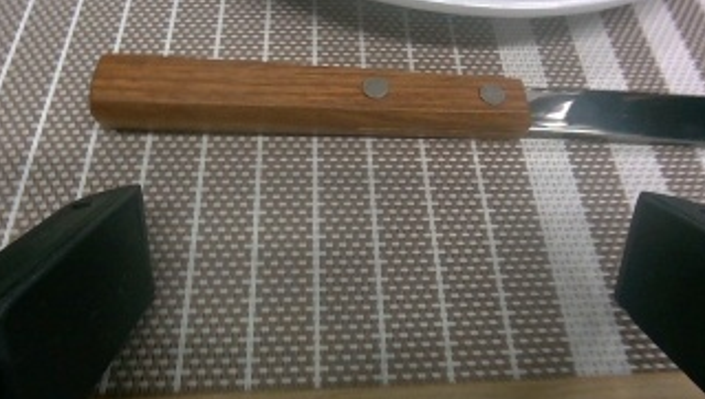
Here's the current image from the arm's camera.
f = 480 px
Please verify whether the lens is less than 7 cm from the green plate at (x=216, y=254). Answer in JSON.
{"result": null}

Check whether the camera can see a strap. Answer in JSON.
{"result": false}

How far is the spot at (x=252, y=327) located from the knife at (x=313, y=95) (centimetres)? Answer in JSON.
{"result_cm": 5.1}

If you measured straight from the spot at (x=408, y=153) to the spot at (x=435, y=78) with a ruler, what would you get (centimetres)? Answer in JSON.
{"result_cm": 1.8}

